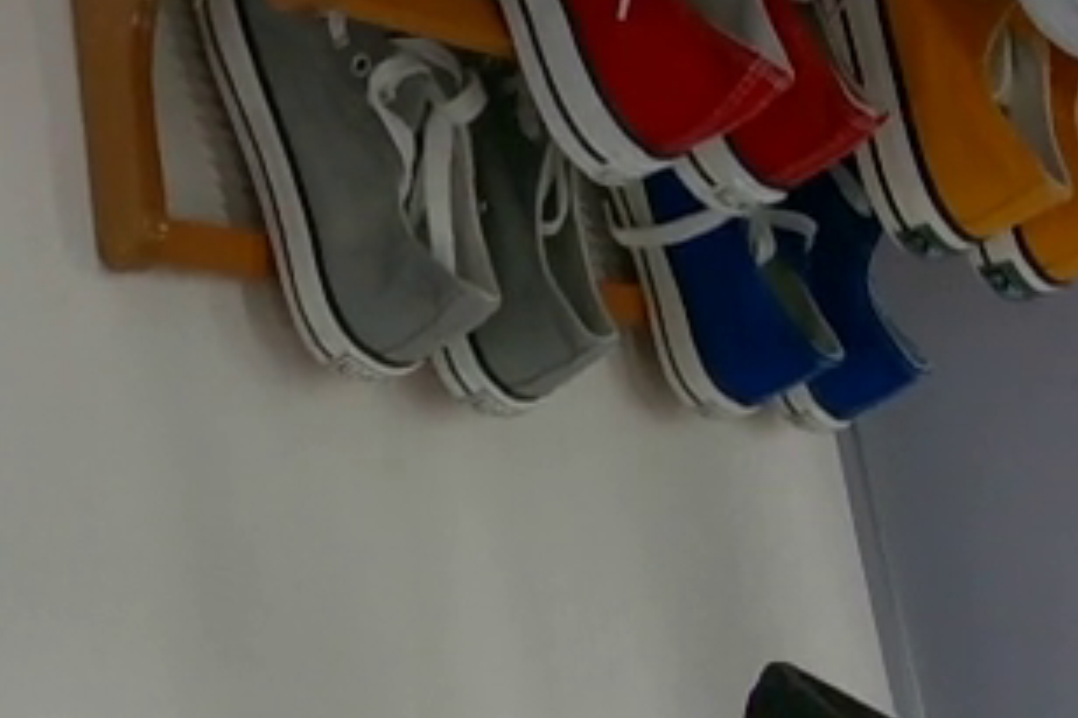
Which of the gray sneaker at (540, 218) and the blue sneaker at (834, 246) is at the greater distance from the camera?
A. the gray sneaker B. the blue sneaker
B. the blue sneaker
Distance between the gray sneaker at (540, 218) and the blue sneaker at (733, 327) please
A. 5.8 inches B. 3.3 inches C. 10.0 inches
A. 5.8 inches
